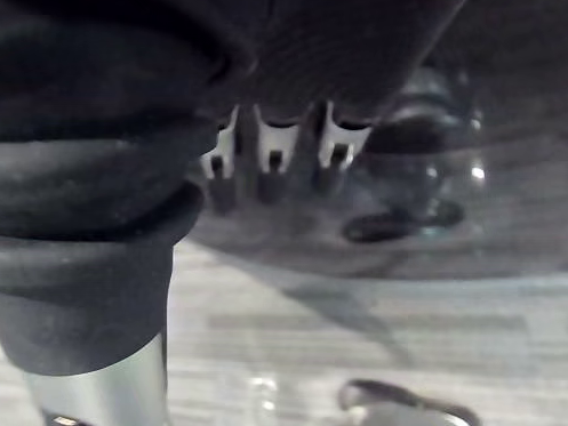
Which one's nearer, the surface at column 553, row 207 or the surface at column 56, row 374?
Of the surface at column 553, row 207 and the surface at column 56, row 374, nearest the camera position is the surface at column 56, row 374.
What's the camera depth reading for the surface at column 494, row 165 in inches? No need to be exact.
The distance between the lens and the surface at column 494, row 165 is 8 in.
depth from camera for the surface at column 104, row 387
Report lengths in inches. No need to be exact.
The camera sees the surface at column 104, row 387 at a depth of 3 in.
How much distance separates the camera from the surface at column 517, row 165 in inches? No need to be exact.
The distance from the camera to the surface at column 517, row 165 is 8 in.
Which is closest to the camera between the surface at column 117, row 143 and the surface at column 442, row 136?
Comparing the surface at column 117, row 143 with the surface at column 442, row 136, the nearer to the camera is the surface at column 117, row 143.
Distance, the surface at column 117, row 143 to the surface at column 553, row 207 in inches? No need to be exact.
The distance of the surface at column 117, row 143 from the surface at column 553, row 207 is about 9 in.
